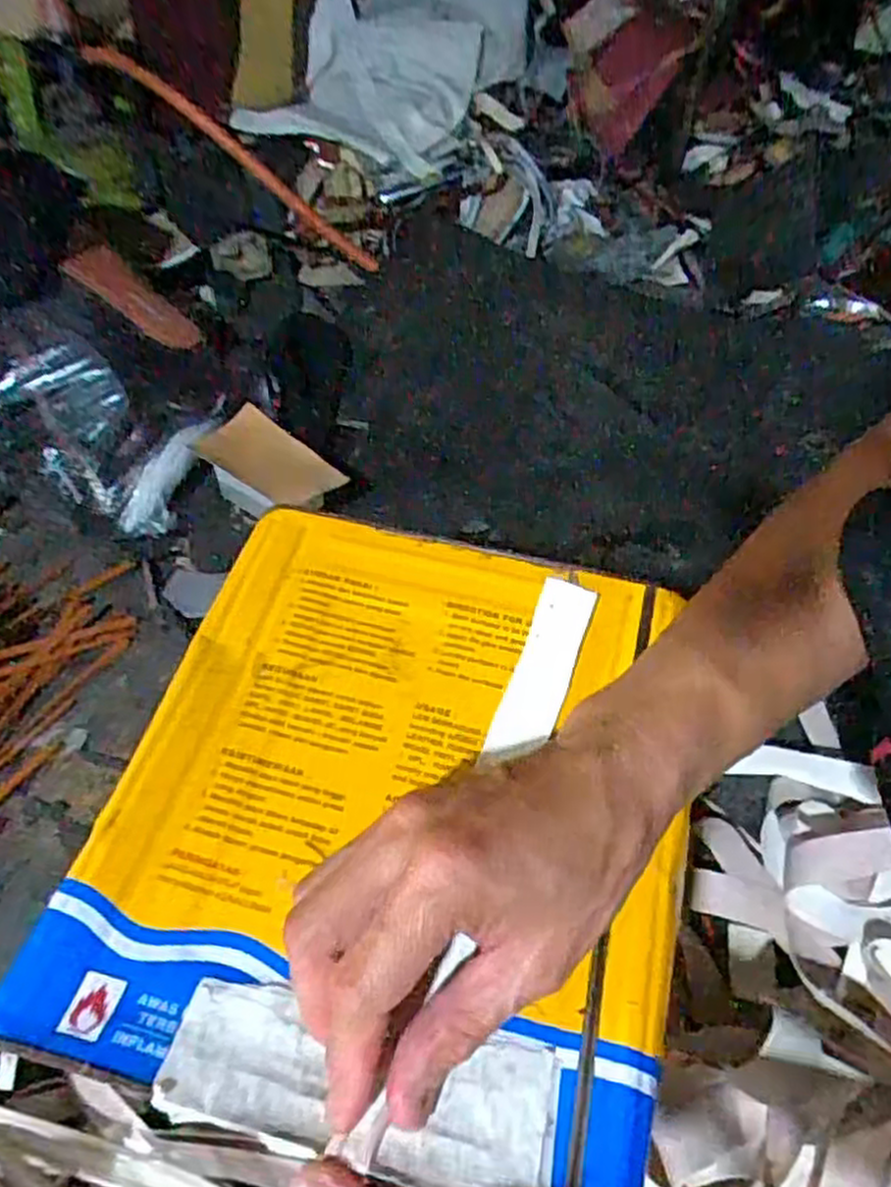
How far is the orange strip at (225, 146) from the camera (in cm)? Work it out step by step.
Endpoints: (88, 45), (379, 266)
Real size ≈ 45.8 cm
Size in the image = √((379 − 88)² + (266 − 45)²) = 365 px
Focal length ≈ 760 px
Distance from the camera = focal length × real size / size in the image = 760 × 45.8 / 365 = 95.4 cm
